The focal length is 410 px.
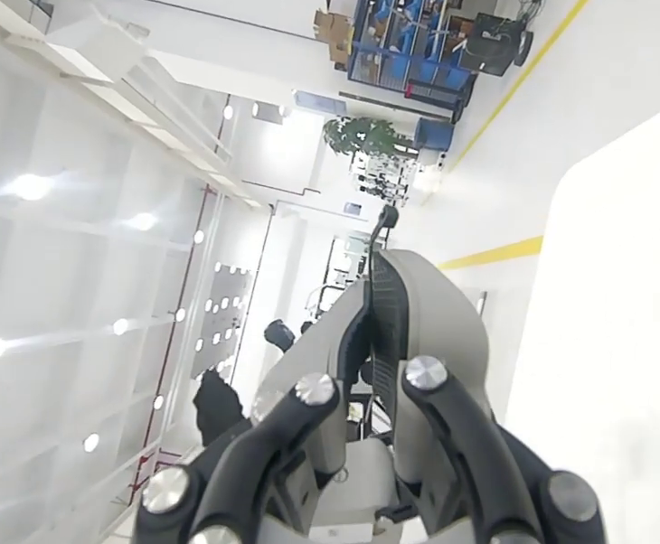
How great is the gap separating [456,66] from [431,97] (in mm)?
465

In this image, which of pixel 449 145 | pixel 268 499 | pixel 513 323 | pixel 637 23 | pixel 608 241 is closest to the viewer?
pixel 268 499

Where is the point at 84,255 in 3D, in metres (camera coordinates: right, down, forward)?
(-3.200, -0.212, 5.694)

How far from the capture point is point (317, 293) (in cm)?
739.1

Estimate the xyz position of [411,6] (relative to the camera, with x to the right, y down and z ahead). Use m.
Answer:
(0.943, -2.960, 4.451)

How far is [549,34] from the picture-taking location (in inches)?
103.59

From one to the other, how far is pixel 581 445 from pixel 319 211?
722.8 centimetres

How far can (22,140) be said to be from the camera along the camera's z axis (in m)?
4.922

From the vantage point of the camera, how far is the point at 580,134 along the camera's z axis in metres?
1.923

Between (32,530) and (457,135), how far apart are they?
7256 millimetres

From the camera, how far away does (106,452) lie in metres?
6.455

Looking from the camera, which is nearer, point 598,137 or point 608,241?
point 608,241

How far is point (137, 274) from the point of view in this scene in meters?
6.595

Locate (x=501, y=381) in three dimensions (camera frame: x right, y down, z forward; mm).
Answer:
(984, 627, 2185)

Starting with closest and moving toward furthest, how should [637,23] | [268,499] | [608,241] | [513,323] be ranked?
[268,499] → [608,241] → [637,23] → [513,323]

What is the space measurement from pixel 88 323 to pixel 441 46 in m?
5.749

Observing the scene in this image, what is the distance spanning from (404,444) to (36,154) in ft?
19.981

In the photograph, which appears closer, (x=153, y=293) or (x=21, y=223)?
(x=21, y=223)

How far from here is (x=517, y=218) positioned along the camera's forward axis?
2515 millimetres

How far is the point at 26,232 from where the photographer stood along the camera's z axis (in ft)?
16.366

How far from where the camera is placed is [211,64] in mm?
5083

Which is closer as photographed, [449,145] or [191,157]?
[449,145]

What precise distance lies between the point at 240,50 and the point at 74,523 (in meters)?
6.793
